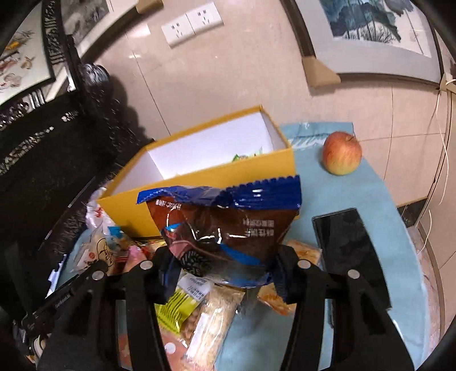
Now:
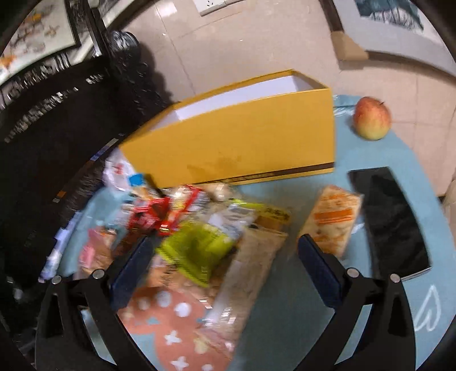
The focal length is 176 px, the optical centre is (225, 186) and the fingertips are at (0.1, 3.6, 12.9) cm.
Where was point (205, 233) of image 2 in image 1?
[176, 295]
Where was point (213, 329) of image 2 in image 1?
[193, 362]
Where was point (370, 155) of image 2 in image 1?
[338, 195]
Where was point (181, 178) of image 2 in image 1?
[155, 231]
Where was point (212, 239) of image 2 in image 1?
[180, 300]
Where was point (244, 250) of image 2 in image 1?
[209, 306]
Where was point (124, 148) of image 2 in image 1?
[101, 202]
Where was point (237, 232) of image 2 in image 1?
[201, 295]
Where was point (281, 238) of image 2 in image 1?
[240, 295]
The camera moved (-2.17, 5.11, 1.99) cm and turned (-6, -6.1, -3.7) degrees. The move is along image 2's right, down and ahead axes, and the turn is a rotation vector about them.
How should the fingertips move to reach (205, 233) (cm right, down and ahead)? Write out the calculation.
Match in image 1: (176, 295)
Lens distortion: too large to triangulate
Depth by eye ≈ 16.4 cm
Right of the camera = (x - centre x) · depth / focal length = (205 - 225) · 16.4 / 176 = -1.9 cm
Down from the camera = (y - centre y) · depth / focal length = (233 - 186) · 16.4 / 176 = 4.4 cm
From the fingertips = (right, down, depth) - fingertips = (-1.9, 4.4, 16.4) - (0.1, 3.6, 12.9) = (-2.0, 0.8, 3.5) cm
Is that point where the fingertips would close? no
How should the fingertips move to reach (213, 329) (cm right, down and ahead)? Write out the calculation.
Match in image 1: (193, 362)
Lens distortion: too large to triangulate
Depth by eye ≈ 11.0 cm
Right of the camera ≈ -1.1 cm
Down from the camera ≈ 11.9 cm
From the fingertips = (right, down, depth) - fingertips = (-1.1, 11.9, 11.0) - (0.1, 3.6, 12.9) = (-1.2, 8.3, -1.9) cm
Is that point where the fingertips would close? no
